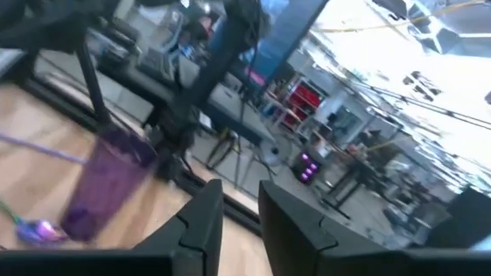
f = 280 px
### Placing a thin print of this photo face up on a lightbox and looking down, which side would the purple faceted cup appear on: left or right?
left

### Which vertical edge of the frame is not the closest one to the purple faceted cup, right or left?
right

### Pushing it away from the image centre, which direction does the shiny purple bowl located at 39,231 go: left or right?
left

